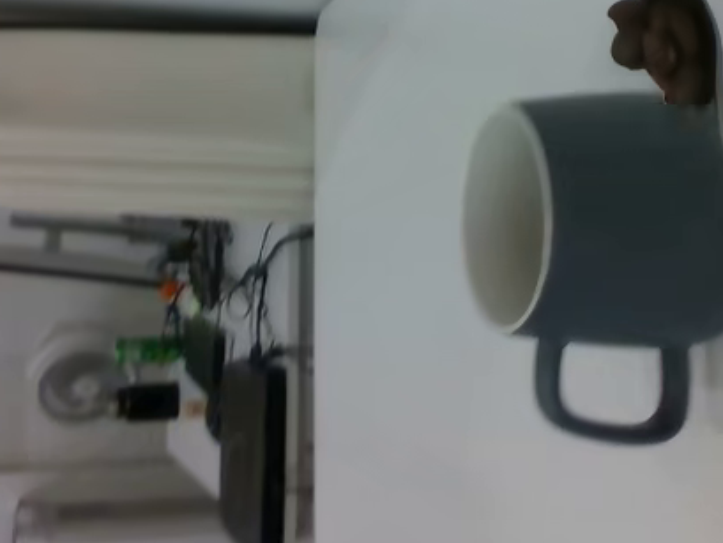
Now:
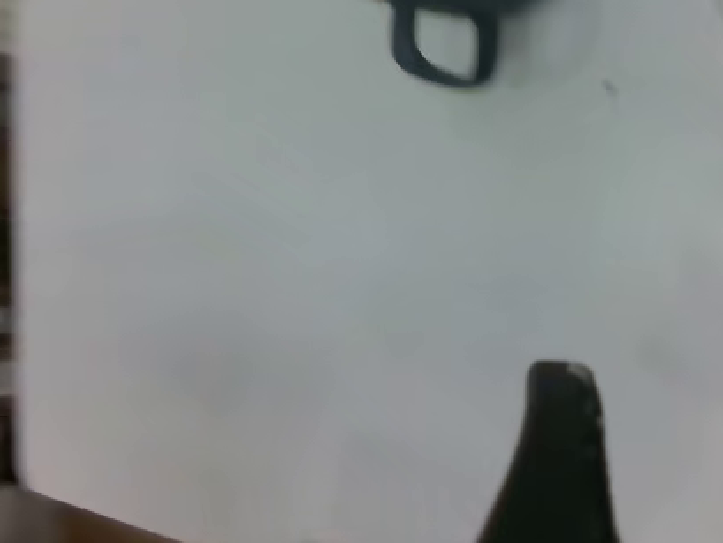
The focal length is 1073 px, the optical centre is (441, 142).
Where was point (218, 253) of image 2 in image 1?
[448, 507]
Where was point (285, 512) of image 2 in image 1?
out of view
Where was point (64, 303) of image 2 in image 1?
[339, 501]
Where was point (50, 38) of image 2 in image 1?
[339, 222]
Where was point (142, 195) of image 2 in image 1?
[394, 413]
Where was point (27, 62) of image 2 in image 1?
[324, 241]
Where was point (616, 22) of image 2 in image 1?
out of view
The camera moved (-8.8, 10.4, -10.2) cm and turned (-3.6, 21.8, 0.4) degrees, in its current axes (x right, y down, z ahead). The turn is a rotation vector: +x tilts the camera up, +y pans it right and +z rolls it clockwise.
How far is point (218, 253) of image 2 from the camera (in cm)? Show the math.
Match in image 1: (448, 507)
Lens distortion: small
With the camera's turn undone = (448, 507) rotated by (3.6, -21.8, -0.4) degrees = (27, 457)
Shift in y = 457 - 253 = 204 px
Pixels from centre = 457 - 142 = 315 px
Depth = (focal length × move down - pixels from centre × move ahead) / shift = (1073 × 10.4 - 315 × (-10.2)) / 204 = (11159.2 - (-3213)) / 204 = 14372.2 / 204 = 70.5 cm
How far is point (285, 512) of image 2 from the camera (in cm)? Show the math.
Match in image 1: out of view, so can't triangulate
Depth by eye ≈ 65.1 cm
